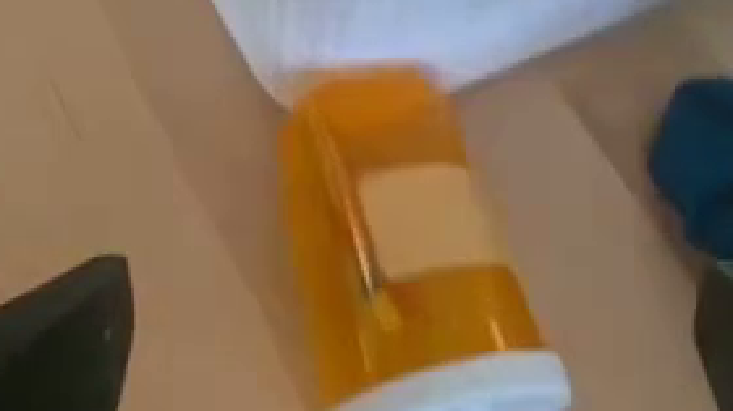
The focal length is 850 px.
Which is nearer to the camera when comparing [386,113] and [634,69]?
[386,113]

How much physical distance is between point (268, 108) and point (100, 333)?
4.34 inches

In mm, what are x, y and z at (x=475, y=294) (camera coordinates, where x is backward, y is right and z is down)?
(-146, 18, 15)

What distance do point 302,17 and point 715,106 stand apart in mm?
105

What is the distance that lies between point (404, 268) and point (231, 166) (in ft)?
0.196

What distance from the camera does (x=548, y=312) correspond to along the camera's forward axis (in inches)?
7.26

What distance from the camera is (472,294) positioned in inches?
5.73

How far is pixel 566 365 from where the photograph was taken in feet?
0.590

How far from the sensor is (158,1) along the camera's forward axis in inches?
8.13

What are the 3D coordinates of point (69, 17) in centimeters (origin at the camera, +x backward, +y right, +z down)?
(-20.1, -7.3, -4.6)

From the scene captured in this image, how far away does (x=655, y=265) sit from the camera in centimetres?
19.3

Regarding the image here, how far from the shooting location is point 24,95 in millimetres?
189

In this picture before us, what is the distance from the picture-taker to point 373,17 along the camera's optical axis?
0.156 metres

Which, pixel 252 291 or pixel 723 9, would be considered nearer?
pixel 252 291

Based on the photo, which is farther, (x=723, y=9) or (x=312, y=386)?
(x=723, y=9)

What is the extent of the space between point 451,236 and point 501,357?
0.89 inches

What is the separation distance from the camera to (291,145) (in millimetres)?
173
